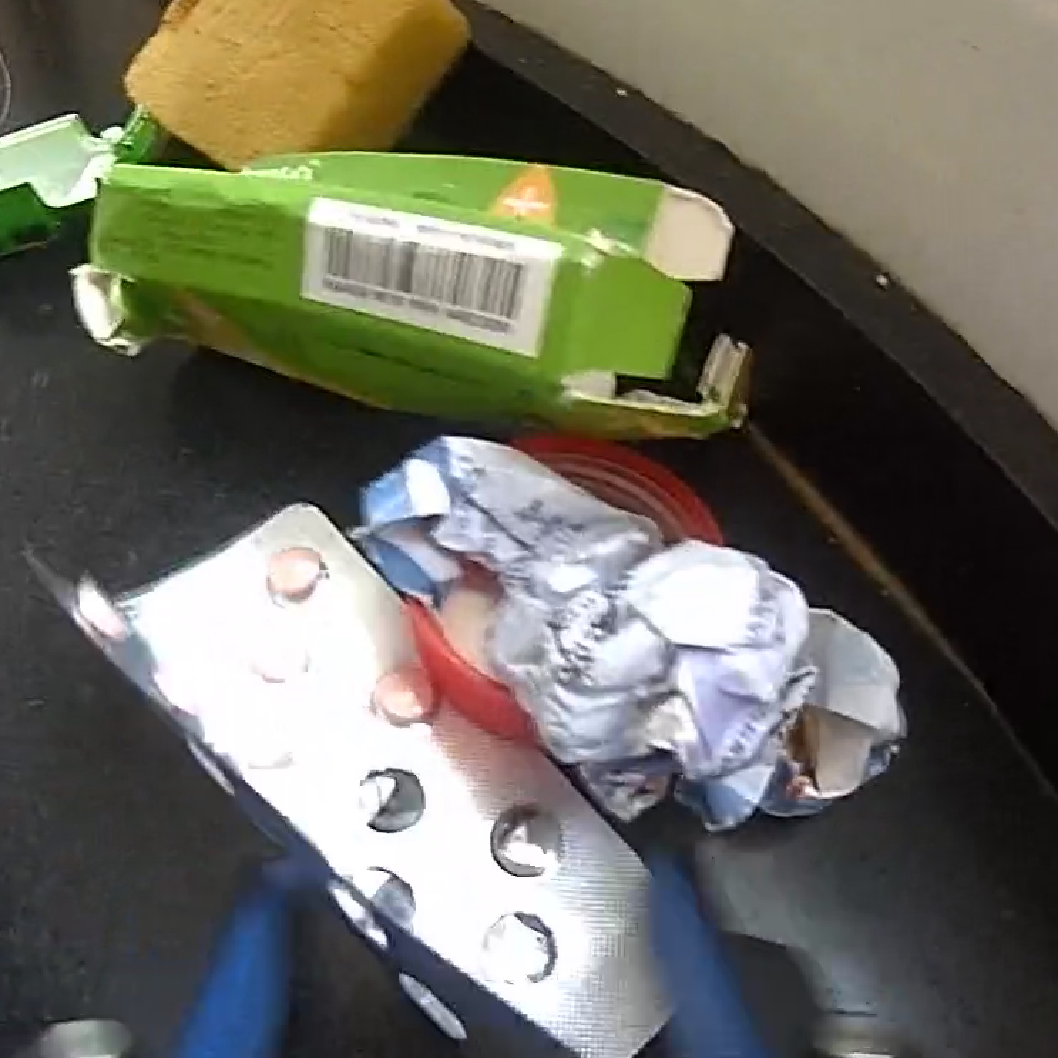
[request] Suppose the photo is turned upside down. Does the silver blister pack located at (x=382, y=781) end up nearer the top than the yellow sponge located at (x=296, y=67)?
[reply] Yes.
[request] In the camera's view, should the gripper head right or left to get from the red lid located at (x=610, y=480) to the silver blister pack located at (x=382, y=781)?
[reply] Left.
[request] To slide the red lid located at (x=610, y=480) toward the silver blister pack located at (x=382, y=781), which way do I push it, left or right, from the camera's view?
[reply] Left.
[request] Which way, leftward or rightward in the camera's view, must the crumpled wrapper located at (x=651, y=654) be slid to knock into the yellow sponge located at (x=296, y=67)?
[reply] Leftward.
